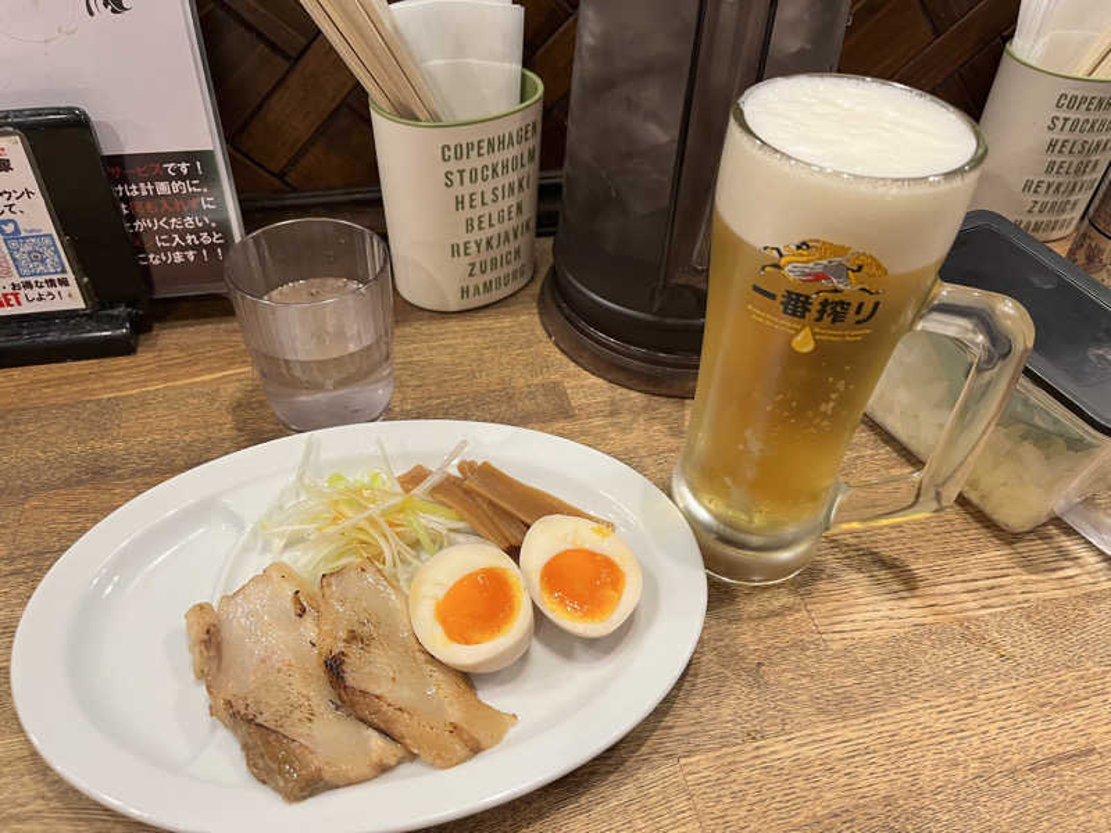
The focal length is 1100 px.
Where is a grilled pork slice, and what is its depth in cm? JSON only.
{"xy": [282, 689], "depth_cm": 35.5}
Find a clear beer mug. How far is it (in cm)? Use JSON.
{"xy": [831, 317], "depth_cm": 33.5}
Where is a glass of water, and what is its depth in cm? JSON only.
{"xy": [317, 318], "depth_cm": 43.0}
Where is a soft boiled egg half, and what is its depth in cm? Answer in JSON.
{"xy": [471, 608], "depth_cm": 37.6}
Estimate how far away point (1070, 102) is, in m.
0.53
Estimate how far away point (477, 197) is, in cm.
48.9
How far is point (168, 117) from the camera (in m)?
0.45
